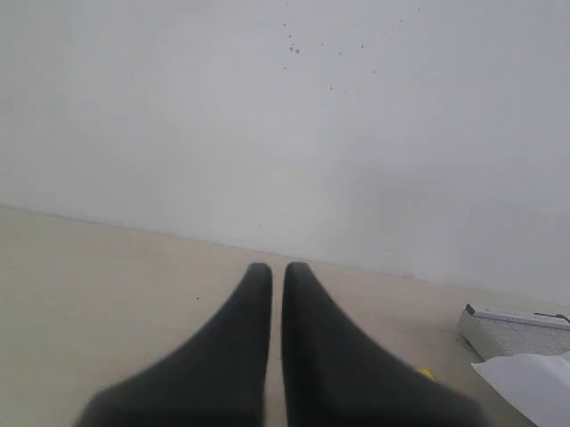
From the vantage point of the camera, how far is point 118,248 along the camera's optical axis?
62.4 centimetres

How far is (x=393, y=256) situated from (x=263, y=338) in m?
0.697

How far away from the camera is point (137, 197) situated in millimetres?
678

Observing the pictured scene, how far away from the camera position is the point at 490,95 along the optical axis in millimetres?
658

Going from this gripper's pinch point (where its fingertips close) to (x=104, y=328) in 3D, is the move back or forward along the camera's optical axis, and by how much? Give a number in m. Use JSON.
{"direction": "forward", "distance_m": 0.337}

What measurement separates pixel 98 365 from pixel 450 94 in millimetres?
584

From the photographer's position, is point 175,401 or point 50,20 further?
point 50,20

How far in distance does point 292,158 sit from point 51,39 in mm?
377

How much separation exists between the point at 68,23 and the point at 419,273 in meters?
0.672

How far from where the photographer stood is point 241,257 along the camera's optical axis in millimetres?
682

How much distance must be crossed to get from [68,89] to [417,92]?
51.0 centimetres

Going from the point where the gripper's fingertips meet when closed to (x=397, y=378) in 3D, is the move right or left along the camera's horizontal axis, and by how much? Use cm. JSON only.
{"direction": "right", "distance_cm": 1.8}

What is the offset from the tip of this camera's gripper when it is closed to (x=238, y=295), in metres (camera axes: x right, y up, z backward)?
(-0.009, 0.006, 0.027)

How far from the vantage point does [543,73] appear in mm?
653

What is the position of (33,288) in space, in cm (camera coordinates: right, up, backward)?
(-28.1, -10.8, -49.6)

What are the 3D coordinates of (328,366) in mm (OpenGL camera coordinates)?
(8, -27, -66)

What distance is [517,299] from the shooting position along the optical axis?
2.552 feet

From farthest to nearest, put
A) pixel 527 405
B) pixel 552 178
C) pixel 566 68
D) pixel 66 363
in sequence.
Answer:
1. pixel 552 178
2. pixel 566 68
3. pixel 527 405
4. pixel 66 363

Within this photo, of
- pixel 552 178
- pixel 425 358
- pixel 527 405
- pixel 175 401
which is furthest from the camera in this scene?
pixel 552 178

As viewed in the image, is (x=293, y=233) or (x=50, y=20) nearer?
(x=50, y=20)

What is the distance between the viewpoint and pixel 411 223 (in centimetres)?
72.2

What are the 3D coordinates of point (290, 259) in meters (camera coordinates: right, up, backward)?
(0.020, -0.109, -0.716)

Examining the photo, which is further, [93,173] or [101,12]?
[93,173]

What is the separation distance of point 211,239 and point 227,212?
5.6cm

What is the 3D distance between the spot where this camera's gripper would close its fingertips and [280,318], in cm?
44.3

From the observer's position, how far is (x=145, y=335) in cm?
46.2

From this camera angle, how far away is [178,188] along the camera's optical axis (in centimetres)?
67.7
